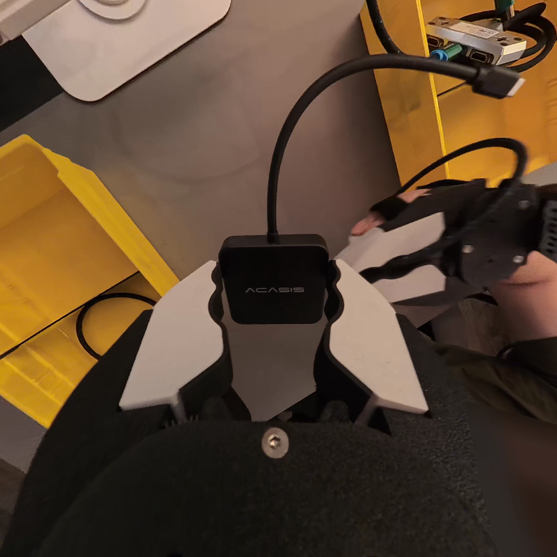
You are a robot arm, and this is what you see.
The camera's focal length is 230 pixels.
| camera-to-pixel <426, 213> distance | 16 cm |
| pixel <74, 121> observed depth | 28 cm |
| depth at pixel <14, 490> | 129 cm |
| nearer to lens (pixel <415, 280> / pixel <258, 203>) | Pixel <415, 280> |
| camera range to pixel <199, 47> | 28 cm |
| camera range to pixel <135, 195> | 31 cm |
